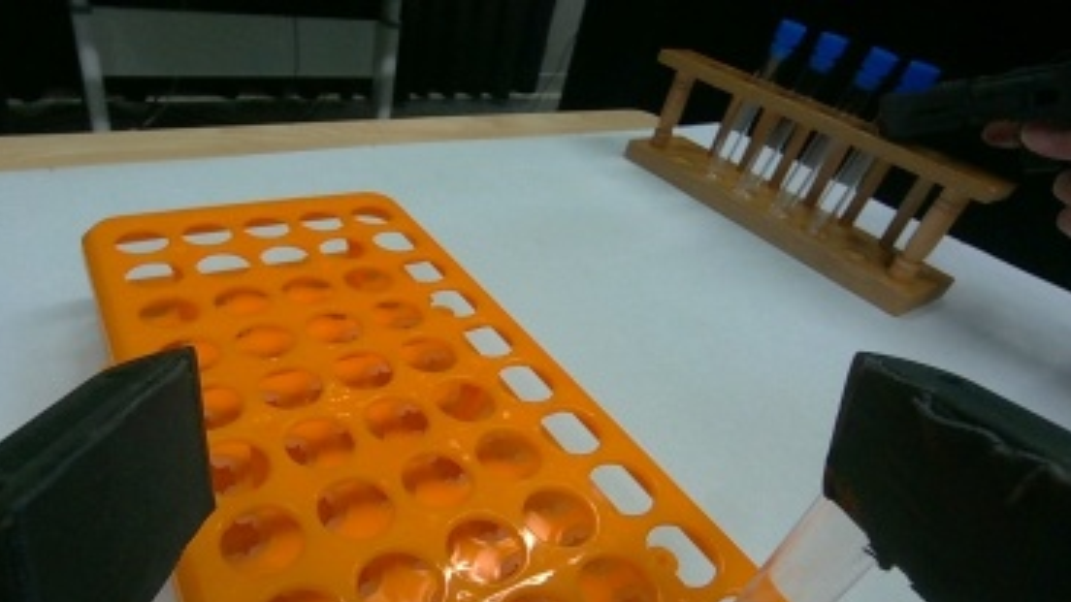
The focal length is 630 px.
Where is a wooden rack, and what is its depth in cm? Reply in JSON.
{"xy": [883, 271], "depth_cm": 39.8}
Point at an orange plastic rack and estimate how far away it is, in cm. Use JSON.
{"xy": [455, 545], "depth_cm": 15.0}
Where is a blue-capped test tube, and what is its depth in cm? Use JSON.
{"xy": [781, 45], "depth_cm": 41.2}
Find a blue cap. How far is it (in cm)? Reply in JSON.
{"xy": [880, 65], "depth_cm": 37.7}
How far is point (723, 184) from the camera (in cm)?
47.5
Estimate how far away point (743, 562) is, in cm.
15.8
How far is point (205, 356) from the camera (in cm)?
18.6
